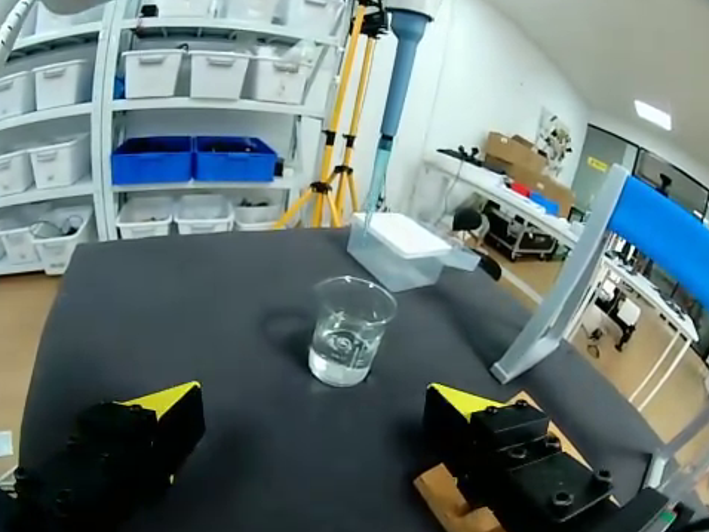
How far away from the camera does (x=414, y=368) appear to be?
0.31 m

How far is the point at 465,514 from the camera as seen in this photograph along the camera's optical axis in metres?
0.16

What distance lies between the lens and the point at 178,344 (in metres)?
0.26

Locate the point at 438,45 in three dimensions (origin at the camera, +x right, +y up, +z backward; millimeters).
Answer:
(800, 1937, -2189)

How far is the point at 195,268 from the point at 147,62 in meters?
1.26

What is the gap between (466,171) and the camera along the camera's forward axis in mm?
2097

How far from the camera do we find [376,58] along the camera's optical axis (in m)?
2.00

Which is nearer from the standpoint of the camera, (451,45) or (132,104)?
(132,104)

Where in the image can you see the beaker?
(350,329)

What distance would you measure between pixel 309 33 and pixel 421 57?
1.35 metres

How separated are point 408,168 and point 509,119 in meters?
1.64

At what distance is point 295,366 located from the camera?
27.6 centimetres

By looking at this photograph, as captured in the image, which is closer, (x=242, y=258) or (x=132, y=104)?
(x=242, y=258)

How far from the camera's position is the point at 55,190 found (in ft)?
3.22

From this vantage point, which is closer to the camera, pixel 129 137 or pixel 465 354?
pixel 465 354

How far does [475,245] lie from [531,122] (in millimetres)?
2479

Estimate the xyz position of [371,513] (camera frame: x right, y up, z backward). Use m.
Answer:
(0.018, -0.172, -0.168)

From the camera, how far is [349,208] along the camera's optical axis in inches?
100.17
